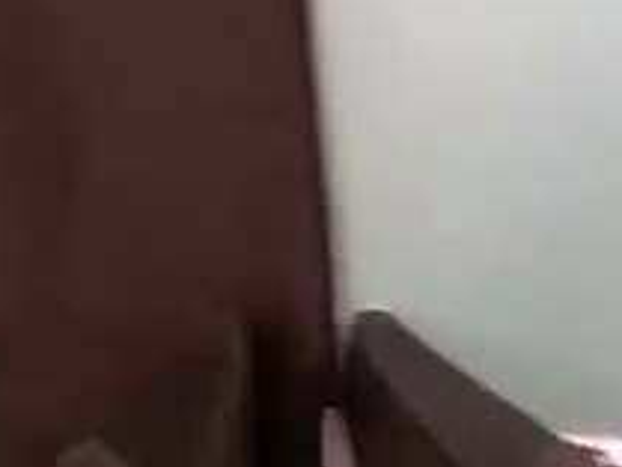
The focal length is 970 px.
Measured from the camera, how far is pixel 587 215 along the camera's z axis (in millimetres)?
103

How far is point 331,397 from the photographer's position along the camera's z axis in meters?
0.11

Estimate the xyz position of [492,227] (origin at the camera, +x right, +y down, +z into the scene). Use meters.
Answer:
(0.019, -0.001, 0.104)

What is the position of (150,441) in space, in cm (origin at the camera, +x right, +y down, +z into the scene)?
(-1.3, 1.6, 7.5)

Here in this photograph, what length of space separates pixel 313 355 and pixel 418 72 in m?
0.03

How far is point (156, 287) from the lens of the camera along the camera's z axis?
115mm

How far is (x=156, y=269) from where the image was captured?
115 mm

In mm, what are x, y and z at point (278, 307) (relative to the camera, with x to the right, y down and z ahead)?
(-4, 8, 111)

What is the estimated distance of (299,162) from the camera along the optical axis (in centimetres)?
11.2

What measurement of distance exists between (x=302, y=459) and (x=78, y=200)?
41 mm

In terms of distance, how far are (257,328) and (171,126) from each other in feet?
0.09

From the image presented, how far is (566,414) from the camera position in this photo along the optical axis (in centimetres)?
10.4

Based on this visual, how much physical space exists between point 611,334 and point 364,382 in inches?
1.07

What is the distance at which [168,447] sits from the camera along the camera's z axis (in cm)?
7.4

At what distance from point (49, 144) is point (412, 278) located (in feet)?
0.16

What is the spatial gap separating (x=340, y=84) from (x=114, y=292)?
0.04m

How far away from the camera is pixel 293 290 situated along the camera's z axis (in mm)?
111

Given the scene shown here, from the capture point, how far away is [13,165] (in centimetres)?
11.9
